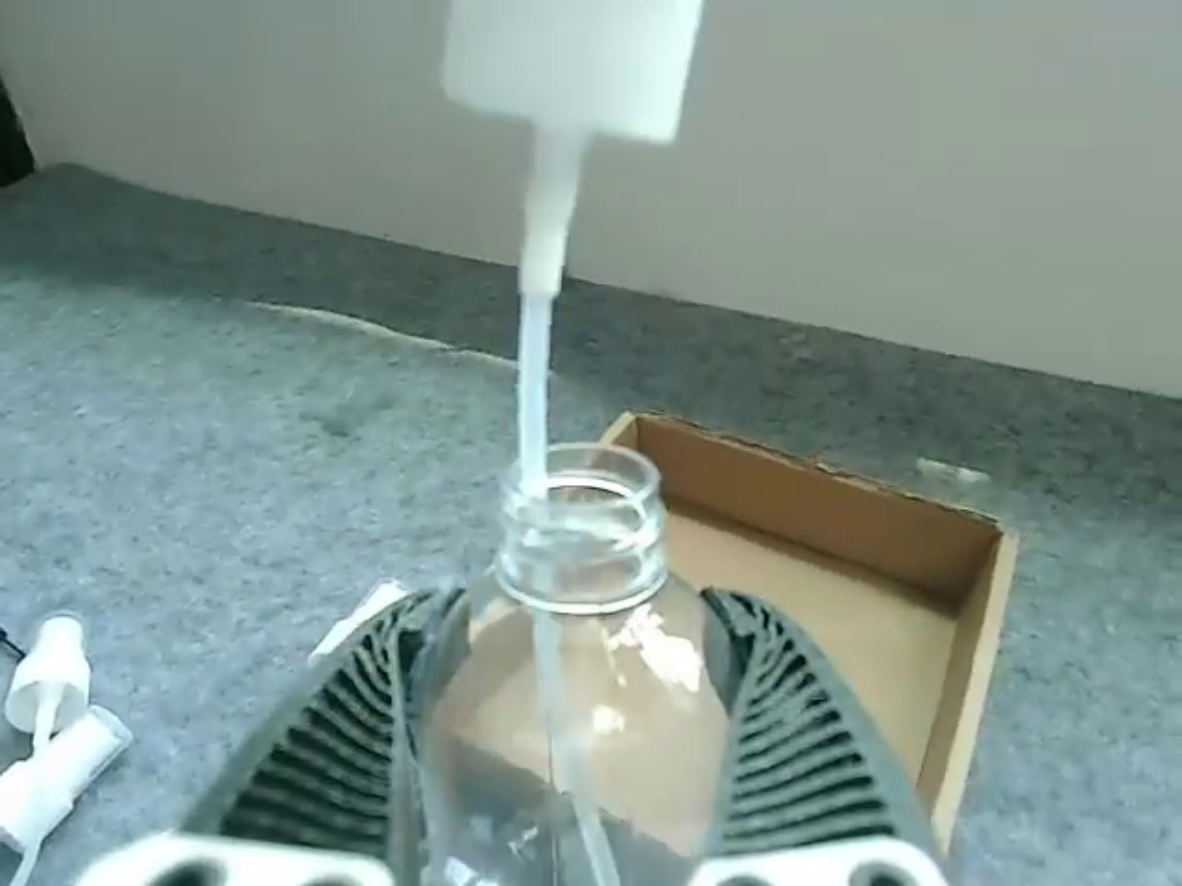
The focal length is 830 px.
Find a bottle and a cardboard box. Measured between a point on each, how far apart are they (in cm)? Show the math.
Bottle: pixel (580, 571), depth ≈ 10.4 cm
Cardboard box: pixel (896, 580), depth ≈ 32.7 cm
Offset in the image plane ≈ 12.1 cm
Depth offset = 32.7 - 10.4 = 22.3 cm
Straight-line distance = √(offset in the image plane² + depth offset²) = √(12.1² + 22.3²) = 25.4 cm
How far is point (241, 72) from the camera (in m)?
0.54
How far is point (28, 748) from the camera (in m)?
0.28
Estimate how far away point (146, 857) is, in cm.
6.9
